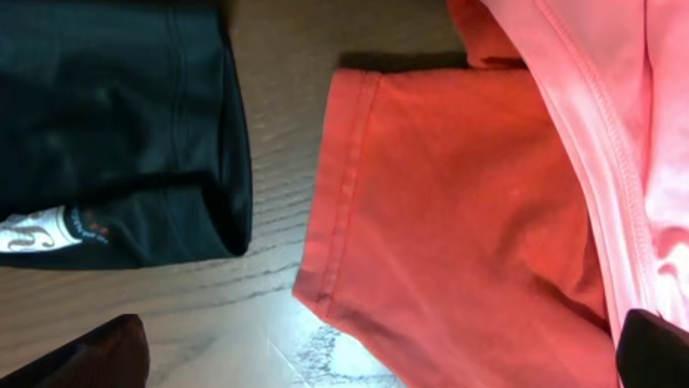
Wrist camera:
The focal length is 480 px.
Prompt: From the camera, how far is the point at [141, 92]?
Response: about 21.4 cm

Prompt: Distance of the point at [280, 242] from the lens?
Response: about 22.4 cm

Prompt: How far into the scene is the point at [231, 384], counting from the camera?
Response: about 24.5 cm

